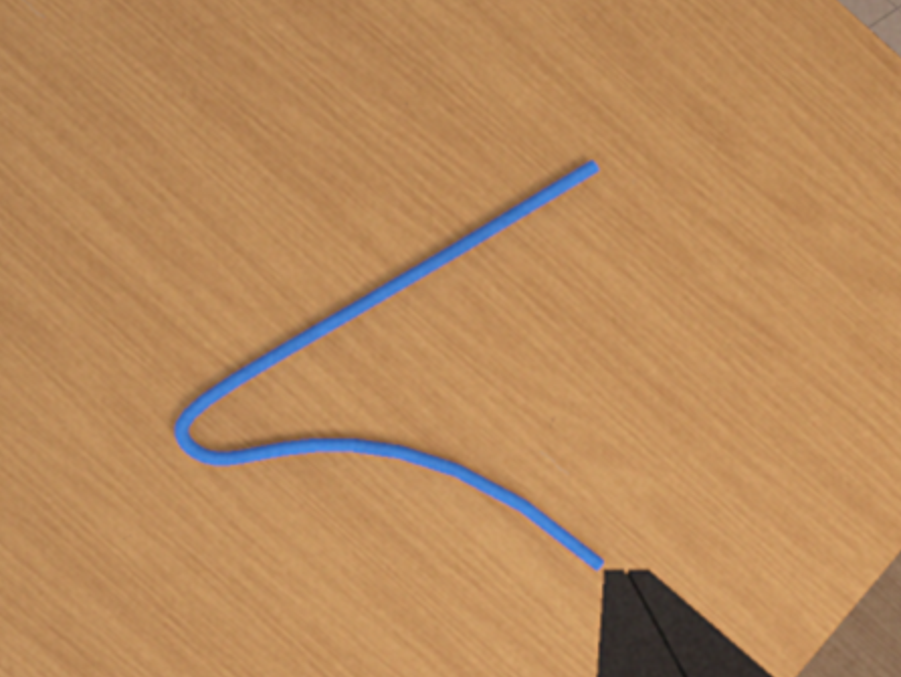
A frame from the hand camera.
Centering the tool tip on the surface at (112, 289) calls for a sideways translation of 7 in to the left.
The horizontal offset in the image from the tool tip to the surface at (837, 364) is 7 in to the right.
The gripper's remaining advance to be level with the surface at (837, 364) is 10 in.
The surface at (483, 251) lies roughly 11 in from the fingertips.
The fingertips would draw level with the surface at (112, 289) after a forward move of 10 in.
